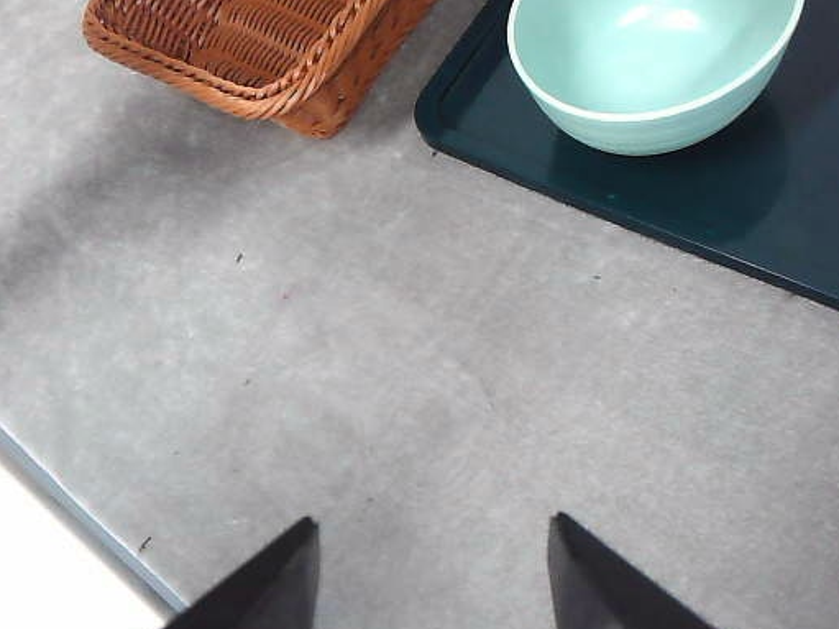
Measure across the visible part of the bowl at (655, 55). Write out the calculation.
Physical size: about 10.4 cm
Opposite edges: (513, 63), (779, 63)
Apparent size = 779 - 513 = 266 px
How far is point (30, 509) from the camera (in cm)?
38.7
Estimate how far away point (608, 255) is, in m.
0.34
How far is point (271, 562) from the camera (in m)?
0.10
